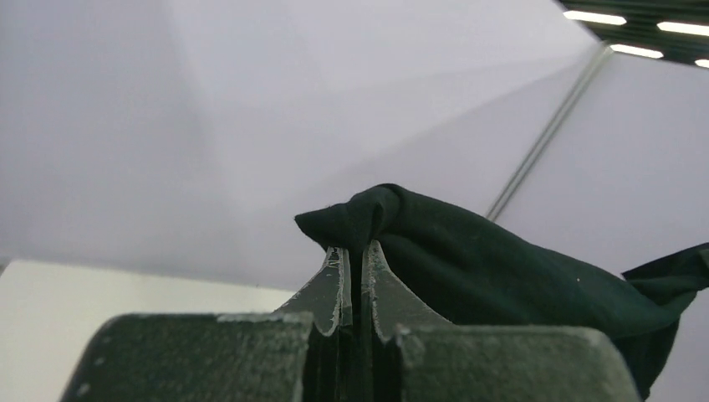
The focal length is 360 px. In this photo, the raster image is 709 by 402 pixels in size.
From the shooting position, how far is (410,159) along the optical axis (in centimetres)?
94.1

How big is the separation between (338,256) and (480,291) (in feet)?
0.26

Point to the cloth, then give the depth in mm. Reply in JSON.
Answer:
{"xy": [468, 260], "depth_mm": 164}

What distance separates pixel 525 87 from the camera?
959 mm

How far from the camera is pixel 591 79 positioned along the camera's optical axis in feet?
3.22

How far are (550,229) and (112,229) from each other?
3.547ft

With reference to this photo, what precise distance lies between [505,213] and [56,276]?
3.761ft

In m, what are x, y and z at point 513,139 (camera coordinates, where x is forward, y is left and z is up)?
(1.034, -0.439, 0.186)

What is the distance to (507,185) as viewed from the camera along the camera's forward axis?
3.667 feet

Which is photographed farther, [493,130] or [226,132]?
[493,130]

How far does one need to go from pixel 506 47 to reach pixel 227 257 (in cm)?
85.2

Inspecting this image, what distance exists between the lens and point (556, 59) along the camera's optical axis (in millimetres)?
952

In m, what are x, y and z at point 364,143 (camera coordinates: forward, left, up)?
(0.868, -0.009, 0.146)

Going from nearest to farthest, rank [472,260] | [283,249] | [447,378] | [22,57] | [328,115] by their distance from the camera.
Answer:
[447,378]
[472,260]
[22,57]
[328,115]
[283,249]

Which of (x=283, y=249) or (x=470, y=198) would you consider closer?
(x=283, y=249)

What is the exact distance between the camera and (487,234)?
0.537ft

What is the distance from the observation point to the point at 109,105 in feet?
2.11

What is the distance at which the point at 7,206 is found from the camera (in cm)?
66.2
